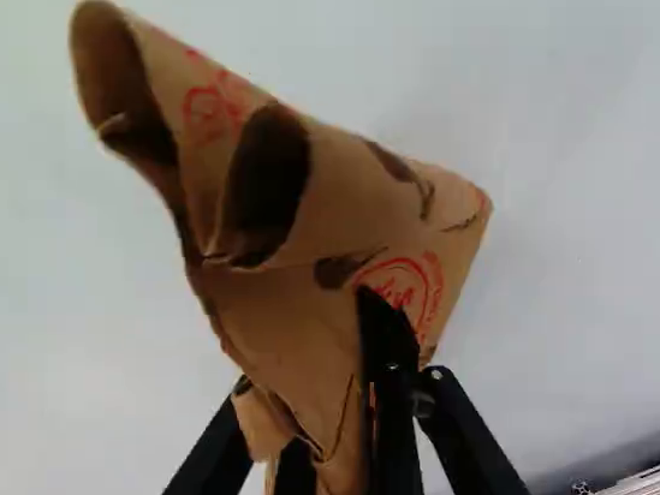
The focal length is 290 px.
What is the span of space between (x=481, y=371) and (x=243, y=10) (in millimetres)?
646

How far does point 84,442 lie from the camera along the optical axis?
65.2 centimetres

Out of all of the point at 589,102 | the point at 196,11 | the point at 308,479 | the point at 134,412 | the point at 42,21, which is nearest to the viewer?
the point at 308,479

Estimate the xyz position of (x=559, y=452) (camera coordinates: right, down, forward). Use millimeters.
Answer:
(393, 352, 460)

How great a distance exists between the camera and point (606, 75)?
13.35 inches

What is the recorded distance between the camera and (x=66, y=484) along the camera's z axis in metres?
0.699

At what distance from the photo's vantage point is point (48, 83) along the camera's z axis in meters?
0.481

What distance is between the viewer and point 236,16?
406 mm

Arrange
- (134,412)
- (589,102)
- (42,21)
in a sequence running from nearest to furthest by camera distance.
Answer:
(589,102), (42,21), (134,412)

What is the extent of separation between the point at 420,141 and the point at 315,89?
6.43 inches

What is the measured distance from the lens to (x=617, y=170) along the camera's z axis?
0.359 metres

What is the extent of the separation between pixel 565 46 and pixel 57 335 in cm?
97.9

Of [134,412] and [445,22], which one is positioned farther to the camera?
[134,412]

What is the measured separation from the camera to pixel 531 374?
1.449ft

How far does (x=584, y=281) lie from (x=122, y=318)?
782 millimetres

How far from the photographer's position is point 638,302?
388 millimetres

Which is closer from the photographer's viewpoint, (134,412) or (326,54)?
(326,54)

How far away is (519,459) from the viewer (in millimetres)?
477

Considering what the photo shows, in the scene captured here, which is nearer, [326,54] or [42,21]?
[326,54]

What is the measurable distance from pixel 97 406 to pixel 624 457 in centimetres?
100.0

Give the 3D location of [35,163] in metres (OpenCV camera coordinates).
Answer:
(-0.509, -0.145, 0.519)

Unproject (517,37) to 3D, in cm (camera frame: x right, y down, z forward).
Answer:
(23.8, -26.8, 35.0)

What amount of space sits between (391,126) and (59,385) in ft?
2.730
